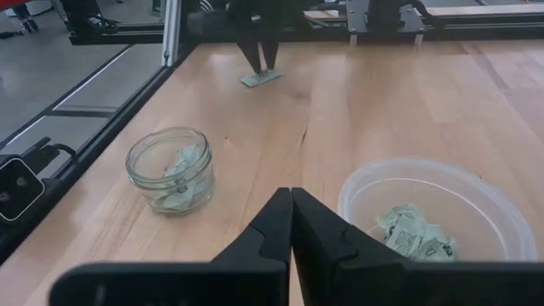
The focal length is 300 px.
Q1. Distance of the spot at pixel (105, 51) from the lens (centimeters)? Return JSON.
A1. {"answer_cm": 276.3}

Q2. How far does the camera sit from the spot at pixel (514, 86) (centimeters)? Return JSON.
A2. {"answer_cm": 38.0}

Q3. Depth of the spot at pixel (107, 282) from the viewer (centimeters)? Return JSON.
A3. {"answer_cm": 3.4}

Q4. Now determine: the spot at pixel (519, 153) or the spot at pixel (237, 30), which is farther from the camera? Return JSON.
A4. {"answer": "spot at pixel (237, 30)"}

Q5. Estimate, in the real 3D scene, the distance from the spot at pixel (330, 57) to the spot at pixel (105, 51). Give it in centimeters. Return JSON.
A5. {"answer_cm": 294.6}

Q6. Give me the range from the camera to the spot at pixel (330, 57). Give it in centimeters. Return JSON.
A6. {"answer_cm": 48.6}

